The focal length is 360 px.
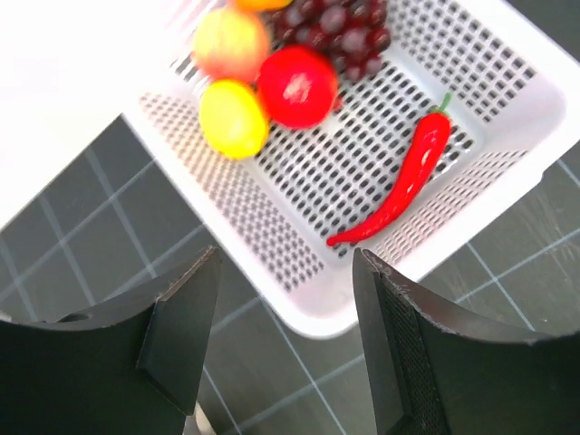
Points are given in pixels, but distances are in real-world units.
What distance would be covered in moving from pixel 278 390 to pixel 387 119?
0.308 m

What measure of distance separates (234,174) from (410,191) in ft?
0.562

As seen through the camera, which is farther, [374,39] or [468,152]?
[468,152]

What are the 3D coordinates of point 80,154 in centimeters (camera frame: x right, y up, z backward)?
(-29.1, 8.6, -48.5)

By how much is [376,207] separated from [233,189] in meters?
0.141

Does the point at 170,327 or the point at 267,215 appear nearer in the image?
the point at 170,327

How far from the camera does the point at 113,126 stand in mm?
469

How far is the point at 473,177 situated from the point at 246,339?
0.930 ft

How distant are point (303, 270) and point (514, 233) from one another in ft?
0.644

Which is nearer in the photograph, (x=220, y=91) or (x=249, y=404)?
(x=220, y=91)

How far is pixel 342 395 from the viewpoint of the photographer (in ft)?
1.191

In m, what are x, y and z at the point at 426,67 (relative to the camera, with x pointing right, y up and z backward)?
(0.126, 0.140, -0.330)

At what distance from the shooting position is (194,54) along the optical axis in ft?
1.152

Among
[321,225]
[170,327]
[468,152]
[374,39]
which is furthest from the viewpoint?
[321,225]

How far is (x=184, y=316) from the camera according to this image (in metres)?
0.104

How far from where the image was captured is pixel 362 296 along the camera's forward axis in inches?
5.17

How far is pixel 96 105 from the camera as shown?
0.457 meters

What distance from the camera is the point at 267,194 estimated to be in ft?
1.235

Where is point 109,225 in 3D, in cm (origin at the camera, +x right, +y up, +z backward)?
(-24.0, -1.1, -46.4)

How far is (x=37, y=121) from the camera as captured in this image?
1.406ft

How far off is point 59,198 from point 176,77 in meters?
0.270

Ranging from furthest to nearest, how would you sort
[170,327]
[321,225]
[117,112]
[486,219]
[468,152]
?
[117,112] > [321,225] > [468,152] > [486,219] > [170,327]

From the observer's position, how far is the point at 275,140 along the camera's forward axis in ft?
1.274
